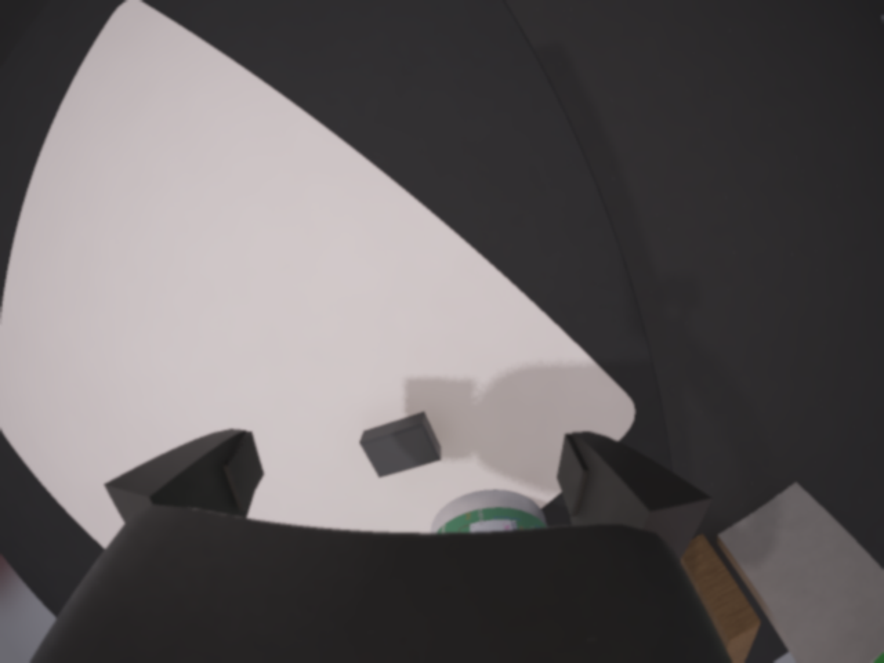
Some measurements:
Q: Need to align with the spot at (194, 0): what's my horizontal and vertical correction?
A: That's 12.2 cm to the left and 19.3 cm up.
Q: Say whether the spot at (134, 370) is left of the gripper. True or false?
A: True.
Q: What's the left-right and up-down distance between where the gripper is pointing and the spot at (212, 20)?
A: 10.6 cm to the left and 17.5 cm up, roughly.
